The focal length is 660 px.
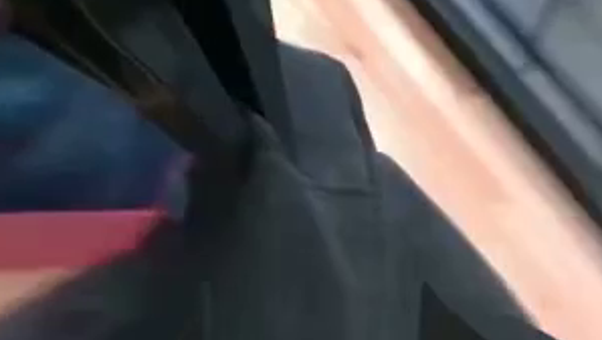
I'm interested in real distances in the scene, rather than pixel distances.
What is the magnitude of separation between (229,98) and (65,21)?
0.135 ft

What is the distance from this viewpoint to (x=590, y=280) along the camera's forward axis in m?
0.399

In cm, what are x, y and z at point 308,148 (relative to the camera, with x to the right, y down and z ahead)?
(0.2, -0.6, 18.2)

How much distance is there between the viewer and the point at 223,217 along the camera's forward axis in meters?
0.160

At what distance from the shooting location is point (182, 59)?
0.468 ft

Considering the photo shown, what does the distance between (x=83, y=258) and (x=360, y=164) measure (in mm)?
194

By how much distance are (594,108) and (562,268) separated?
4.717ft

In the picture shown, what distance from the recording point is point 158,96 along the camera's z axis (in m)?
0.148

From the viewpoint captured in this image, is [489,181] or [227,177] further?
[489,181]

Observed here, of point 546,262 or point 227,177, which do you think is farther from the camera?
point 546,262

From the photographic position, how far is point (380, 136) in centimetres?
43.1

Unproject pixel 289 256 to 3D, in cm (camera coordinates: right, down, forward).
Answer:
(-0.3, 2.1, 16.3)

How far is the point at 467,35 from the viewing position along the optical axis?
0.481 meters

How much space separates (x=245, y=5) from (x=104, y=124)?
7.44 inches

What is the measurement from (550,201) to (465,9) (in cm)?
16.0

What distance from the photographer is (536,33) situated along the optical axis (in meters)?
1.823

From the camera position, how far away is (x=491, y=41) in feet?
1.582

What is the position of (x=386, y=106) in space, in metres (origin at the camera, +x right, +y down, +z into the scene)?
(0.057, -0.042, 0.447)

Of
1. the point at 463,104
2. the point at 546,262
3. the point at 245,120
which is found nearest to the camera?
the point at 245,120

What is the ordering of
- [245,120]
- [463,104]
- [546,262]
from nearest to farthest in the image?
[245,120], [546,262], [463,104]

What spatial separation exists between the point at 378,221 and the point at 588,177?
0.289 m

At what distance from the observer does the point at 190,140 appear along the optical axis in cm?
15.7

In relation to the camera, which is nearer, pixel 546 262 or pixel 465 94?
pixel 546 262
